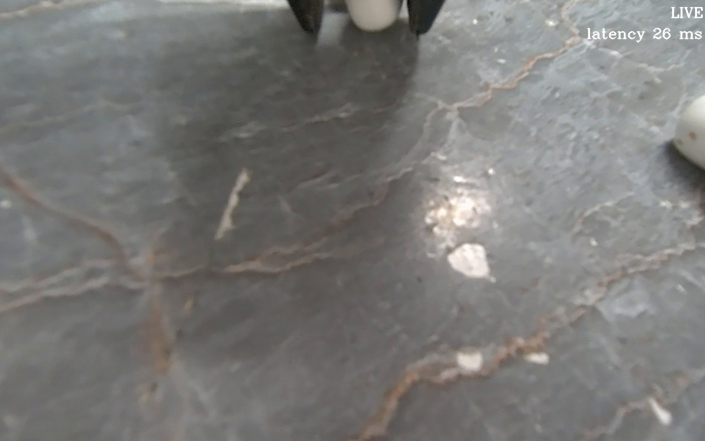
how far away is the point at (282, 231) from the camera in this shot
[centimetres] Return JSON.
{"estimate_cm": 6.8}

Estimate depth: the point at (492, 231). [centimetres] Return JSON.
{"estimate_cm": 7.1}

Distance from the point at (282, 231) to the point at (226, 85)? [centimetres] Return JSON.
{"estimate_cm": 3.8}

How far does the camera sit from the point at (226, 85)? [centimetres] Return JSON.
{"estimate_cm": 8.4}

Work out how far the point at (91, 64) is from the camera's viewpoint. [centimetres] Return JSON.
{"estimate_cm": 8.4}

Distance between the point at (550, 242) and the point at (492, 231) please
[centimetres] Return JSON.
{"estimate_cm": 1.2}

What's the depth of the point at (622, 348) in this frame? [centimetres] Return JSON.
{"estimate_cm": 6.2}

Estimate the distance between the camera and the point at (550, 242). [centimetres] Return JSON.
{"estimate_cm": 7.1}

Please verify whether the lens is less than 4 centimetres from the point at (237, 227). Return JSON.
{"estimate": false}

